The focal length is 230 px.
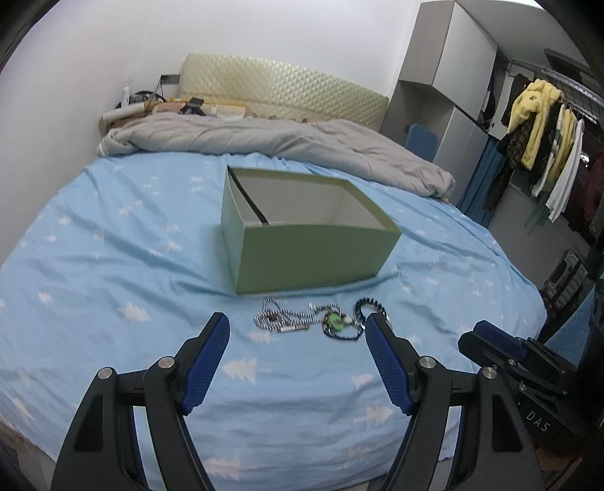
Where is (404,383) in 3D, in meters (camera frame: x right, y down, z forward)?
(0.038, 0.046, 0.067)

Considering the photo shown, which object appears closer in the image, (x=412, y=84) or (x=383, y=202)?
(x=383, y=202)

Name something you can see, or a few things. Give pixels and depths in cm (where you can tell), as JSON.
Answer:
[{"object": "wardrobe", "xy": [446, 76]}, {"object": "dark cord", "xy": [335, 322]}, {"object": "silver bead chain", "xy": [279, 319]}, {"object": "blue bed sheet", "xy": [113, 264], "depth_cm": 26.3}, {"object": "crumpled grey duvet", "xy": [286, 136], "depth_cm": 77.0}, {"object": "padded headboard", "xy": [279, 87], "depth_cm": 147.6}]

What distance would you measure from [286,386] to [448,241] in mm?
689

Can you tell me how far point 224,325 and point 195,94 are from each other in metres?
1.898

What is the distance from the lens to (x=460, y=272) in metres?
0.502

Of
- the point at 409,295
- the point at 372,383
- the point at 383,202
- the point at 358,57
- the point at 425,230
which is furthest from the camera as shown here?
the point at 358,57

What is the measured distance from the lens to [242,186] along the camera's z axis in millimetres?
379

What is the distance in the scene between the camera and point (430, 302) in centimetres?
37.8

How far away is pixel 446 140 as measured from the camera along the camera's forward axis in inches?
61.92

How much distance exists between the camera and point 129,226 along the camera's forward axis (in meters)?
0.331

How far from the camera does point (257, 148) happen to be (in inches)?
29.23

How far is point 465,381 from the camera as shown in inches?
2.42

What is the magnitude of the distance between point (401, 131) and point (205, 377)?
7.955 ft

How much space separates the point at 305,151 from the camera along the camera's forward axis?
0.784 m

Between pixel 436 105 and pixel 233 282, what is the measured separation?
2330 mm

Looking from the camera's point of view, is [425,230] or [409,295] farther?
[425,230]

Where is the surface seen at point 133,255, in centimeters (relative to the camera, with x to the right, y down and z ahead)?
(-24.7, 0.4, 28.9)
